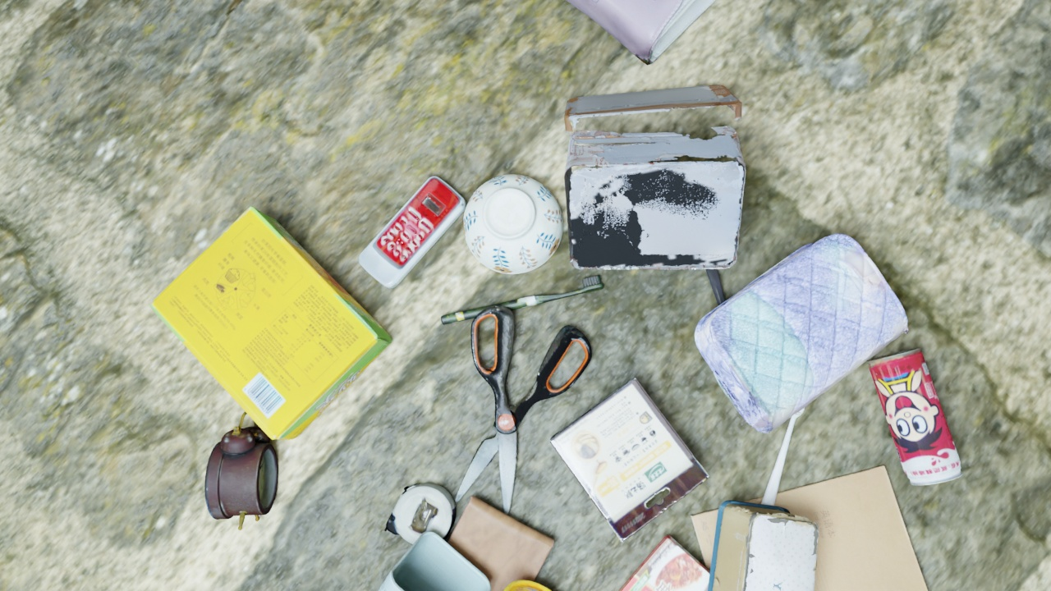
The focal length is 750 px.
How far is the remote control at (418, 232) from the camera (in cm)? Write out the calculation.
Edge pixels: (453, 188), (373, 278)
True size across the view ≈ 13.7 cm
Size in pixels = sqrt((453 - 373)^2 + (278 - 188)^2) = 120 px
Distance = focal length * true size / size in pixels = 750 * 13.7 / 120 = 85.6 cm
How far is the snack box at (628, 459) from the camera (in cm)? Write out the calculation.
Edge pixels: (593, 407), (666, 509)
True size across the view ≈ 13.2 cm
Size in pixels = sqrt((666 - 593)^2 + (509 - 407)^2) = 125 px
Distance = focal length * true size / size in pixels = 750 * 13.2 / 125 = 79.2 cm
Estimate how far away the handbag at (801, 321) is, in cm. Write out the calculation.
Edge pixels: (719, 385), (879, 270)
True size across the view ≈ 20.3 cm
Size in pixels = sqrt((879 - 719)^2 + (385 - 270)^2) = 197 px
Distance = focal length * true size / size in pixels = 750 * 20.3 / 197 = 77.3 cm
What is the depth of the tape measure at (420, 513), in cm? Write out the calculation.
Edge pixels: (390, 514), (455, 514)
True size across the view ≈ 6.9 cm
Size in pixels = 455 - 390 = 65 px
Distance = focal length * true size / size in pixels = 750 * 6.9 / 65 = 79.6 cm
